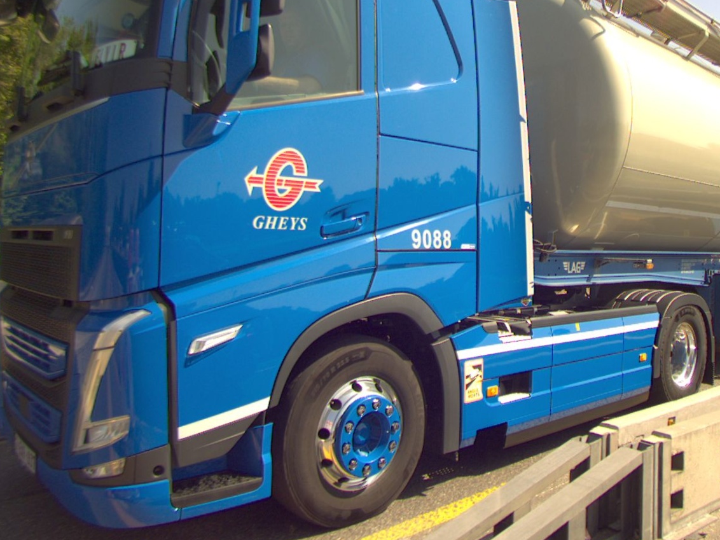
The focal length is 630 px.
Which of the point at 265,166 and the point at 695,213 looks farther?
the point at 695,213

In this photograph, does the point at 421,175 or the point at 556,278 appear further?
the point at 556,278

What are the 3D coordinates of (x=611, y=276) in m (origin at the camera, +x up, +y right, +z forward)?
(-0.07, 2.40, 5.80)

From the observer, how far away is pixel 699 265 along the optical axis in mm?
7002

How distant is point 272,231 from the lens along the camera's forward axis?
9.98 feet

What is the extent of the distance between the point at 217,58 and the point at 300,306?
118 cm

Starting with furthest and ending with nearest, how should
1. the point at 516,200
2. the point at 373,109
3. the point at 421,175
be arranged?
the point at 516,200
the point at 421,175
the point at 373,109

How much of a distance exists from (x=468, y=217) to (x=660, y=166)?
2597 millimetres

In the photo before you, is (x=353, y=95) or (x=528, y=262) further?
(x=528, y=262)

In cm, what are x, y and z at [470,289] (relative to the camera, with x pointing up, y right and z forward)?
(-12, 68, 384)

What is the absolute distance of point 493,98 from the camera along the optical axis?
3.95 metres

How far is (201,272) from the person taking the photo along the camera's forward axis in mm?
2987

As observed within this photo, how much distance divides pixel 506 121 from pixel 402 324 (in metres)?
1.51

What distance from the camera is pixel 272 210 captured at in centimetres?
304

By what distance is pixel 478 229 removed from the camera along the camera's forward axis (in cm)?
388

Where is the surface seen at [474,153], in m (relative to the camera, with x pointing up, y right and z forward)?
(0.69, 0.71, 3.83)

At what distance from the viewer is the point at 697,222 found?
6.41 metres

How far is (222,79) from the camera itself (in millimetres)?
2917

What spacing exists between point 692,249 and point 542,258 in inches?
117

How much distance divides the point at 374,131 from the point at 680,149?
3585 mm

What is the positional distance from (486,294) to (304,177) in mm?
1445

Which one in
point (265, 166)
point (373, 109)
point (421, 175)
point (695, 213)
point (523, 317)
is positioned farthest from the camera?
point (695, 213)

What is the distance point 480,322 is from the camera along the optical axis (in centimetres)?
440
